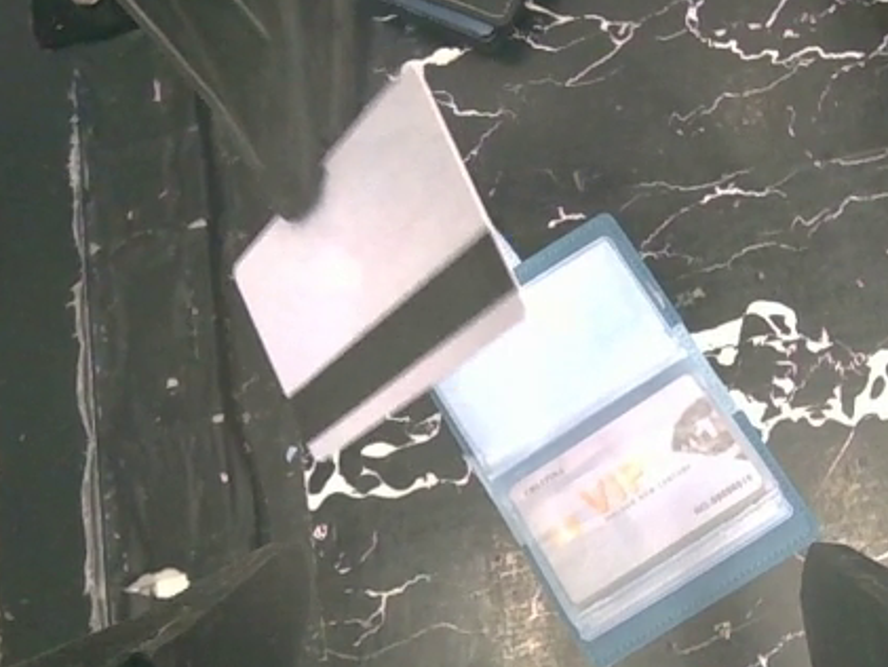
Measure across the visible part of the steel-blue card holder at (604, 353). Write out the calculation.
Actual size: about 10.1 cm
Edges: (500, 511), (713, 374)
Size in pixels = sqrt((713 - 500)^2 + (511 - 374)^2) = 253 px
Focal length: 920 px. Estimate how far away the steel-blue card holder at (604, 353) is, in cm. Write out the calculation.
Distance = focal length * actual size / size in pixels = 920 * 10.1 / 253 = 36.7 cm
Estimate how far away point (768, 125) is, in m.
0.38
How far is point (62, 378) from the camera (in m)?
0.42
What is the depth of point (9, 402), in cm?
42.9
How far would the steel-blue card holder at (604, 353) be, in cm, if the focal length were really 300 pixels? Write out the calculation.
Distance = focal length * actual size / size in pixels = 300 * 10.1 / 253 = 12.0 cm
